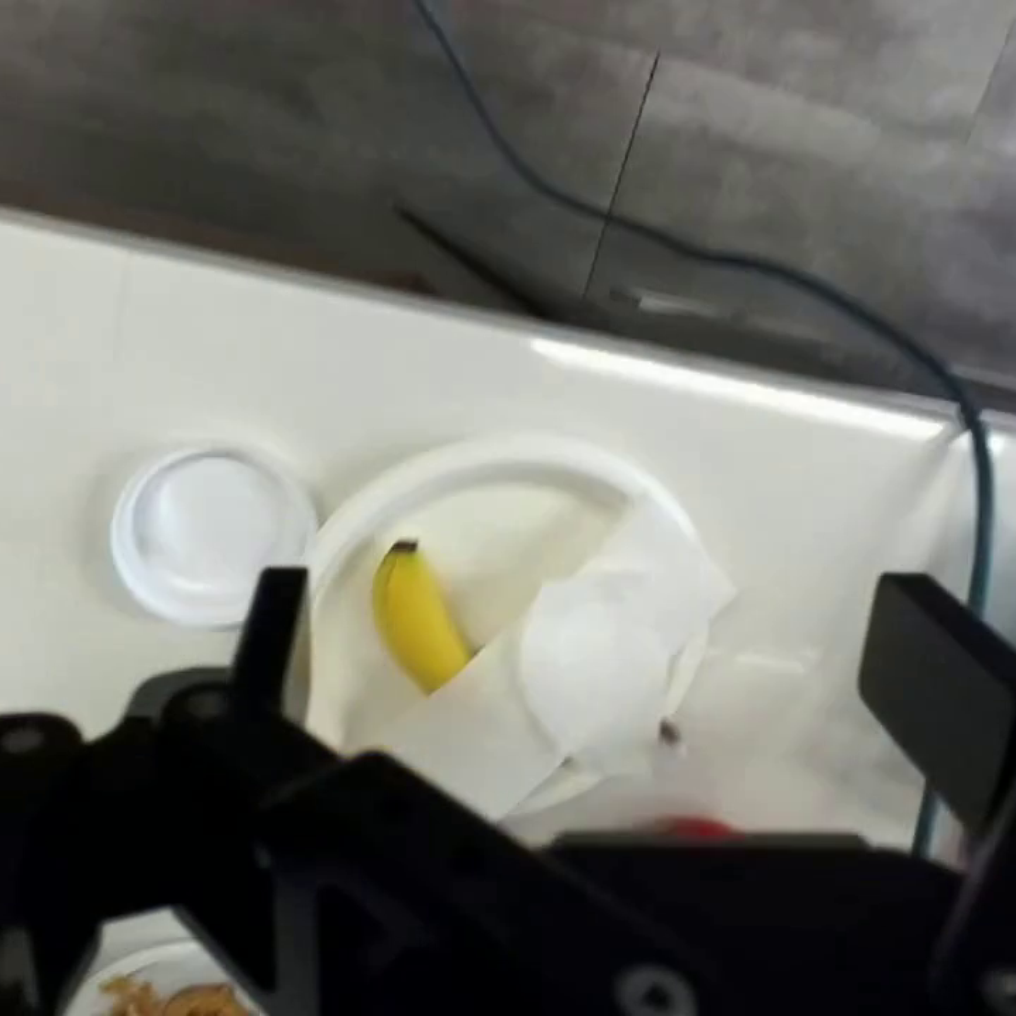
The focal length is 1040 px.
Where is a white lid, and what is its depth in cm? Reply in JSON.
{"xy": [210, 512], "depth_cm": 46.3}
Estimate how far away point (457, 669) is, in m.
0.49
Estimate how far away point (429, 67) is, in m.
1.22
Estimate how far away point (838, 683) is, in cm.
55.7
